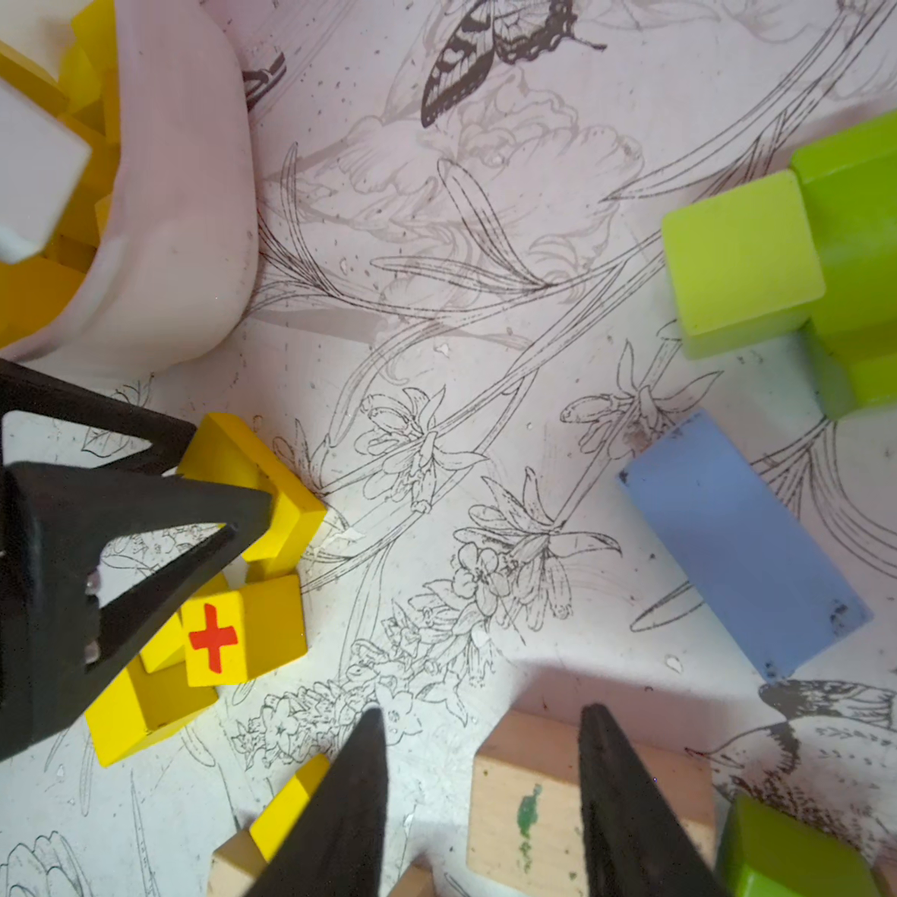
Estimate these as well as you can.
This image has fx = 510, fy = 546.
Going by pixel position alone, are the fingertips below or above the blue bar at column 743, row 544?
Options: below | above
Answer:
below
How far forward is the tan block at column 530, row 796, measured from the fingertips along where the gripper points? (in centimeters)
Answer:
1.8 cm
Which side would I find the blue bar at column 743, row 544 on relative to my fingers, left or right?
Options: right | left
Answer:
right
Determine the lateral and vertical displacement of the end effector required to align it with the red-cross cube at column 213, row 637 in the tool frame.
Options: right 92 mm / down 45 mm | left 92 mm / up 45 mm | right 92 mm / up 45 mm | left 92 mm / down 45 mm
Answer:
left 92 mm / down 45 mm
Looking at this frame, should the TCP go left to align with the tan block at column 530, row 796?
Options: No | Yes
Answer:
No
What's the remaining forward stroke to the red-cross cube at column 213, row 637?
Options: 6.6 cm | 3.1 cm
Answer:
6.6 cm
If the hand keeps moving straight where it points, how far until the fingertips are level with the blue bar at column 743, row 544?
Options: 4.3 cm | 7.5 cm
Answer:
4.3 cm
